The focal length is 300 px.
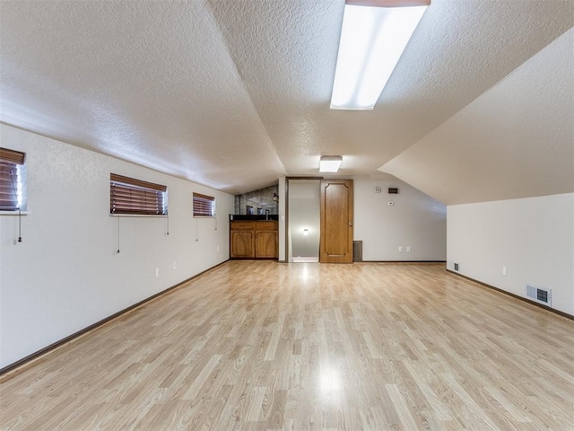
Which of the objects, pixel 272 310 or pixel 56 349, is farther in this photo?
pixel 272 310

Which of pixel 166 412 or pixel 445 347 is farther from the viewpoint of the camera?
pixel 445 347

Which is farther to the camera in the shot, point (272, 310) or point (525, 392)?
point (272, 310)

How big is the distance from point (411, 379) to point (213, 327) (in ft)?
6.22

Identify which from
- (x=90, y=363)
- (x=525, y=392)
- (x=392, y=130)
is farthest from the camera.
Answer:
(x=392, y=130)

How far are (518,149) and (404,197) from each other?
471 cm

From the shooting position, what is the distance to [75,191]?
2.82m

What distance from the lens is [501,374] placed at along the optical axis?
2115 mm

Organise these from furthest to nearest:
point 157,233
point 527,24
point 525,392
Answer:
point 157,233 → point 525,392 → point 527,24

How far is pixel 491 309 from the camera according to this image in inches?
144

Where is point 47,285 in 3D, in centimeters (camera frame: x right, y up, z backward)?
(-197, -58, -249)

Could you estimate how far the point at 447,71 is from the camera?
6.72 feet

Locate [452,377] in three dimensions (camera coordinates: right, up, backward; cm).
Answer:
(115, -112, -208)

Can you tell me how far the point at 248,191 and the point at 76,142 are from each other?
632 cm

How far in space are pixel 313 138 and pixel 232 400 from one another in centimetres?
292

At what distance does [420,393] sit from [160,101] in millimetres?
2649

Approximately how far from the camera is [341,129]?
11.1 ft

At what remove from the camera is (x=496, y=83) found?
222 cm

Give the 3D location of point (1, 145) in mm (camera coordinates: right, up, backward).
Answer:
(-2017, 491, -2125)

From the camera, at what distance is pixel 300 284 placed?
5.17 meters

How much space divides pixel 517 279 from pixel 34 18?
5.34 meters

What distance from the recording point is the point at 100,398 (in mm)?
1853

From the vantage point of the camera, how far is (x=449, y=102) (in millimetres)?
2621
